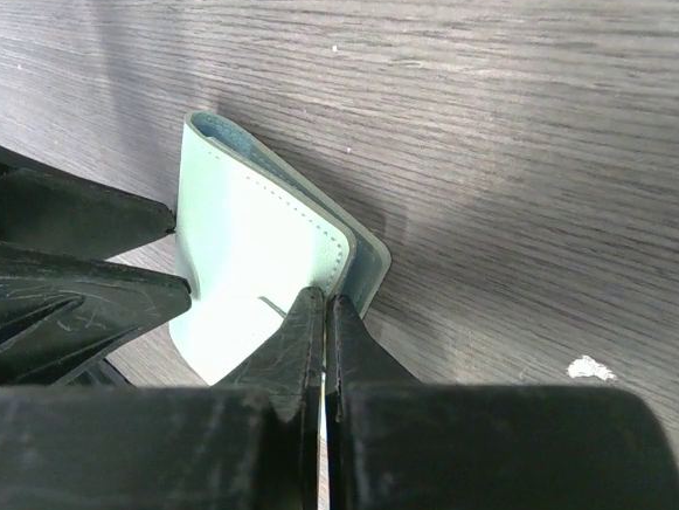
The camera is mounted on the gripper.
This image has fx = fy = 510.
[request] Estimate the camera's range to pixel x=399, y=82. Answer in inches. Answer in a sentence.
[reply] It's roughly 4.7 in from the lens.
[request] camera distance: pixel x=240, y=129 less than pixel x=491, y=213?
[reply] Nope.
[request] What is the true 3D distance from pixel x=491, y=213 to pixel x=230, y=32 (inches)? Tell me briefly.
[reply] Straight line: 3.8 in.
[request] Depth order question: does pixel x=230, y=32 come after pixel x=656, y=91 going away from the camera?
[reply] Yep.
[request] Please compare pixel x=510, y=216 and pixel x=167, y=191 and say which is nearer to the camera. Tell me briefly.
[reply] Going with pixel x=510, y=216.
